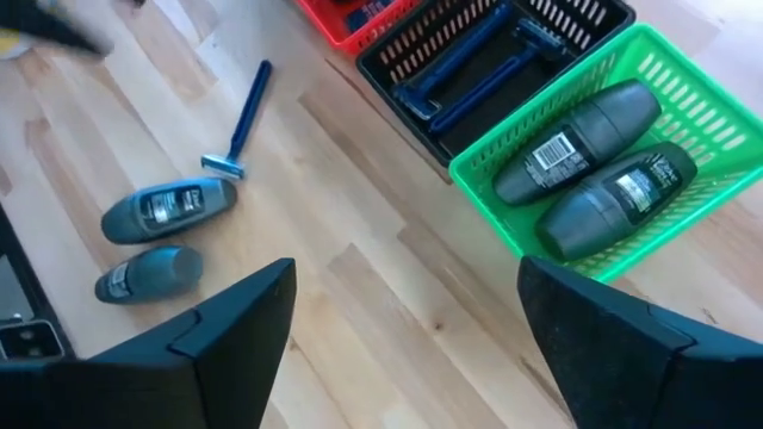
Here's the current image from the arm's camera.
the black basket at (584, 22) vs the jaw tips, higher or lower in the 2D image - higher
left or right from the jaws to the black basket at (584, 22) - right
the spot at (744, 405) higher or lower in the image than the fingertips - lower
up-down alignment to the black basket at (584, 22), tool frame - up by 8.7 cm
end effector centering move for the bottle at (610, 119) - right by 13.4 cm and up by 2.5 cm
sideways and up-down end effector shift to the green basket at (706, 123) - right by 19.1 cm and up by 2.4 cm
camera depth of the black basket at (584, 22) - 27.4 cm
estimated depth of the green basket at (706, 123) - 23.8 cm
